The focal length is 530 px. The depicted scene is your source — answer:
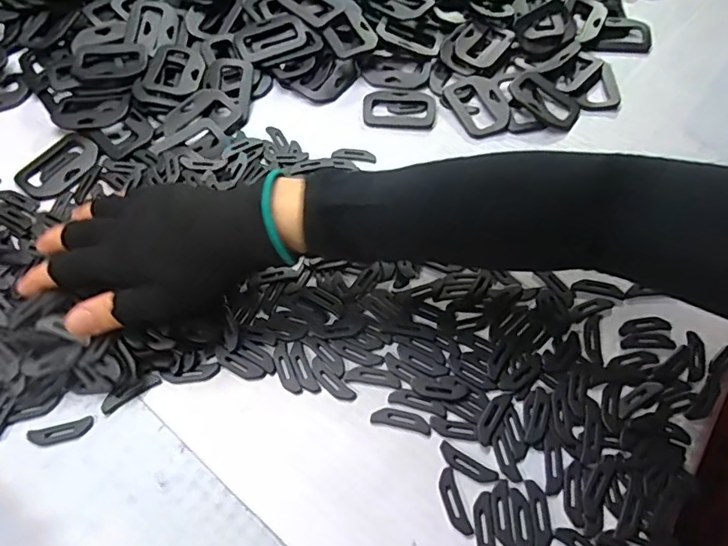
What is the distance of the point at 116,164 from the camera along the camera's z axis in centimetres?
41.3

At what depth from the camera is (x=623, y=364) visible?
0.338 metres

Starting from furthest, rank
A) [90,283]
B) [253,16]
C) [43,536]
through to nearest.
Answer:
[253,16], [90,283], [43,536]

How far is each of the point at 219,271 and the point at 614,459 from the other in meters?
0.263

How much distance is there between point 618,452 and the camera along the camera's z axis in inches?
12.16

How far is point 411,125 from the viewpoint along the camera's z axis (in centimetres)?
44.5

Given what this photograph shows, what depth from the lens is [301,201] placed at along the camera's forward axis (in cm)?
29.2

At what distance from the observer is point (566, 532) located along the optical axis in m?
0.287

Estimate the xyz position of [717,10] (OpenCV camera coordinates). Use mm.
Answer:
(374, -277, 562)

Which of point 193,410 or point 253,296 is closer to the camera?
point 193,410

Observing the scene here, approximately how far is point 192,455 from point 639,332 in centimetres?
29.1

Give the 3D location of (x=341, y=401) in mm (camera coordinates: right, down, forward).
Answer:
(-13, 78, 323)

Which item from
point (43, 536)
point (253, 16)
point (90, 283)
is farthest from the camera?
point (253, 16)

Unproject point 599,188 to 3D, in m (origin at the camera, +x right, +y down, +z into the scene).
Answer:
(0.132, -0.047, 0.298)

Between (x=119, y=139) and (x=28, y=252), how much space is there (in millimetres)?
120

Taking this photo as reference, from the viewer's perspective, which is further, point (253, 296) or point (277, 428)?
point (253, 296)

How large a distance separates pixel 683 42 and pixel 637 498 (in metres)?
0.449

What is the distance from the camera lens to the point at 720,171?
0.887 ft

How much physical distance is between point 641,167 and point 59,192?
15.71 inches

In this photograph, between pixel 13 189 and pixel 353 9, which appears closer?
pixel 13 189

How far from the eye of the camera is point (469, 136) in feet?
1.452

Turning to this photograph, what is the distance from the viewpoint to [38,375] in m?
0.308

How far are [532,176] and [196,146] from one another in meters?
0.265
